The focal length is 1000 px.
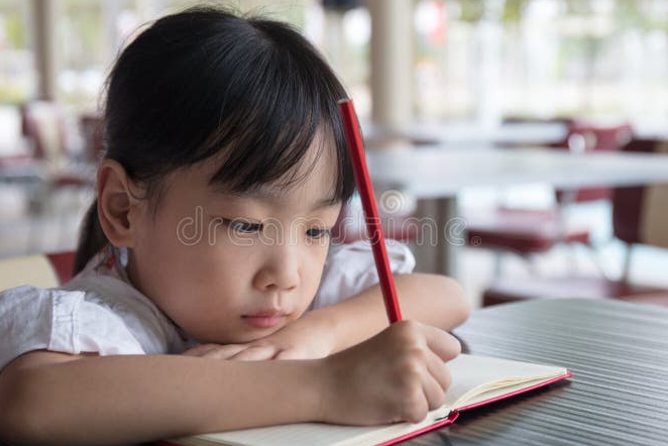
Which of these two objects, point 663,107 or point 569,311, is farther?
point 663,107

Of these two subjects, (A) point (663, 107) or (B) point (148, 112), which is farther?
(A) point (663, 107)

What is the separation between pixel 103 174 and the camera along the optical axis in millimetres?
866

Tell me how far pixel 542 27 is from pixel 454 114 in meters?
1.25

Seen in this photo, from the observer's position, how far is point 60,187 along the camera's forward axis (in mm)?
5979

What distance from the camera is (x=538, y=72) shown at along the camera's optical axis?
10.1 m

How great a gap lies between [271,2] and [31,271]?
0.42 m

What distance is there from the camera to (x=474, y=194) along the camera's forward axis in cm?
858

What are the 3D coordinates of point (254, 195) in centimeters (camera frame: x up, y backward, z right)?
(2, -79, -6)

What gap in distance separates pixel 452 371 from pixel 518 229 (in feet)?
8.76

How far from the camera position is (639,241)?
2.83 metres

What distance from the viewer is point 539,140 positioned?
15.9ft

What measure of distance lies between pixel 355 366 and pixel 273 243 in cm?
16

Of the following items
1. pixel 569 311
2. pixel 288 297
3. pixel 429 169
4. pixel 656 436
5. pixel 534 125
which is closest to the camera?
pixel 656 436

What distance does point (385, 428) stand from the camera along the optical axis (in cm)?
63

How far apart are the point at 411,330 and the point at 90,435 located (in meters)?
0.21

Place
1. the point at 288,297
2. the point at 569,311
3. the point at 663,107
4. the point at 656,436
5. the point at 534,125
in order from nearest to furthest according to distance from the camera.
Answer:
the point at 656,436, the point at 288,297, the point at 569,311, the point at 534,125, the point at 663,107

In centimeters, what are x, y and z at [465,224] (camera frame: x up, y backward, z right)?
(0, -330, 44)

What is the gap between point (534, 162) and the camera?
283 cm

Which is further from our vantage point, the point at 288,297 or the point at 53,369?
the point at 288,297

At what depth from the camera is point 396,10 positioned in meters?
5.01

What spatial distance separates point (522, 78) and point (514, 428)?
9827mm

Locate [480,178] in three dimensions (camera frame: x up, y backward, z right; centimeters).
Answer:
(11, -239, 35)
